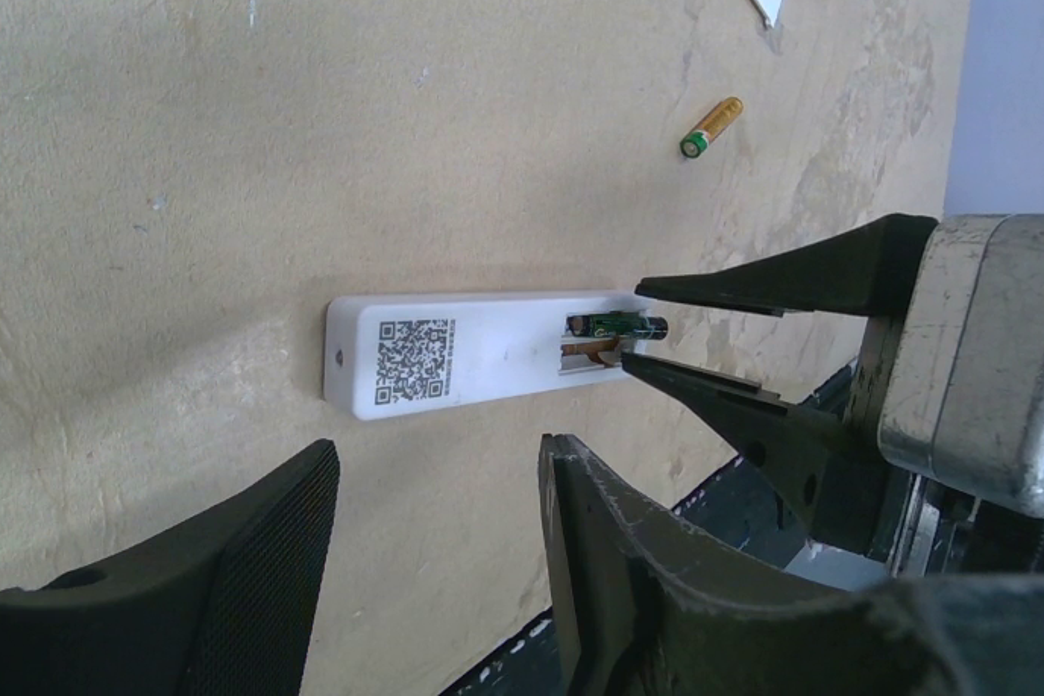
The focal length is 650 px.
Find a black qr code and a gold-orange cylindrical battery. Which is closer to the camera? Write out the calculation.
Black qr code: at (416, 343), depth ≈ 20.0 cm
Gold-orange cylindrical battery: at (724, 112), depth ≈ 31.2 cm
Comparison: 20.0 < 31.2
Closer to the camera: black qr code
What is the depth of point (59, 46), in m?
0.144
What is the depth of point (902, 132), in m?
0.501
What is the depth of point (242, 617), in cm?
8.6
